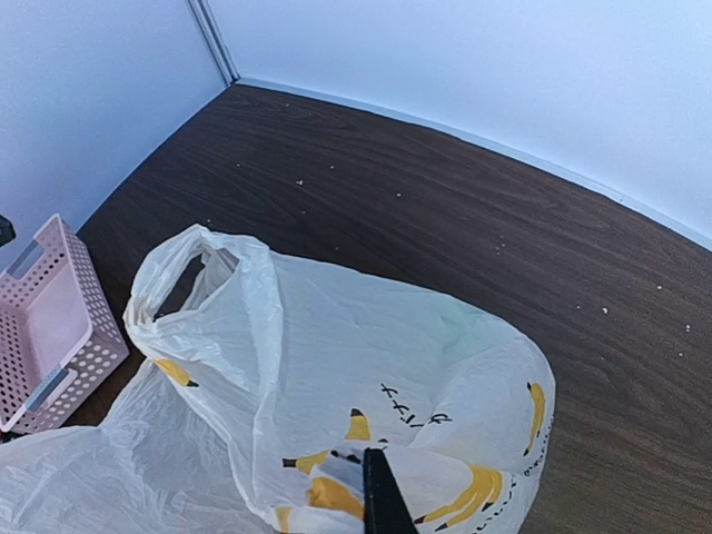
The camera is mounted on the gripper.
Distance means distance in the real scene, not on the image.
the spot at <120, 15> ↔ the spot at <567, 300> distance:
835 millimeters
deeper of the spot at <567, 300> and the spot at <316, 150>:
the spot at <316, 150>
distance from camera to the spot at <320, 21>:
505 millimeters
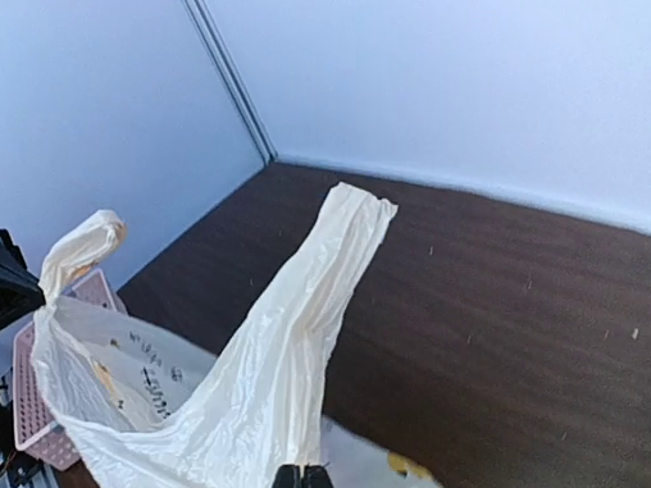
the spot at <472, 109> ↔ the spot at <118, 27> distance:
651 millimeters
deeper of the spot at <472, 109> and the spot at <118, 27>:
the spot at <118, 27>
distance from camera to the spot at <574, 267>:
454 millimeters
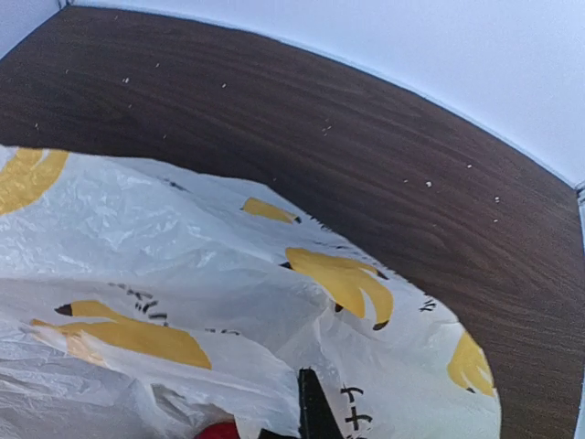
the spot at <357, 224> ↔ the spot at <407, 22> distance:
295 millimeters
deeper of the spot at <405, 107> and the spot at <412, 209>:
the spot at <405, 107>
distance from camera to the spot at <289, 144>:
337 millimeters
